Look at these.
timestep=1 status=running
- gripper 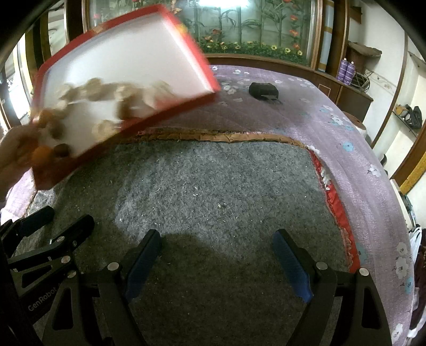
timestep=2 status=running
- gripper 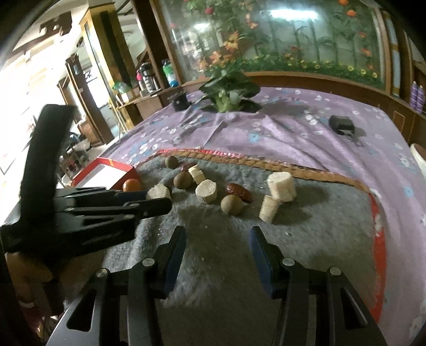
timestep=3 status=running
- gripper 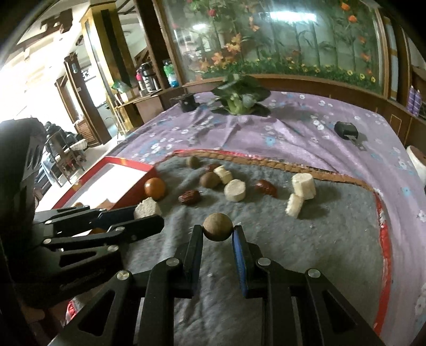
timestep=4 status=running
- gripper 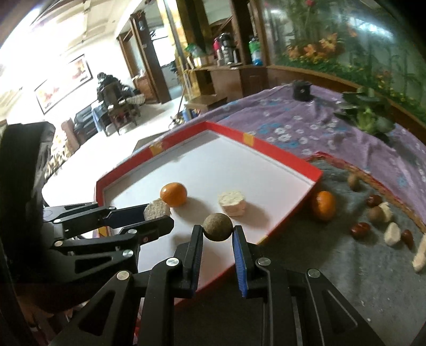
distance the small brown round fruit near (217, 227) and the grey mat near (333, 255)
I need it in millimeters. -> ~132 millimetres
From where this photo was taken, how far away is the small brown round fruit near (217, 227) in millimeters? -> ~115 millimetres
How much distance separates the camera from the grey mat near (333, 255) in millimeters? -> ~130 millimetres
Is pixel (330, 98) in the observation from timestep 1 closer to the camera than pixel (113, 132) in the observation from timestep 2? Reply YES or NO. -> YES
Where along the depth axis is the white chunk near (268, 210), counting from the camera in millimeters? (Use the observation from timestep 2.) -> ~152 millimetres
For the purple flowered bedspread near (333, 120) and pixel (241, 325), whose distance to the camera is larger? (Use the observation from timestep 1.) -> The purple flowered bedspread near (333, 120)
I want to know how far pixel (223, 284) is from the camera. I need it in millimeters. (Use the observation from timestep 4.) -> ~138 millimetres
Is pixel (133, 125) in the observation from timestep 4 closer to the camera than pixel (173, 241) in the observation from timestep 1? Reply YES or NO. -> NO
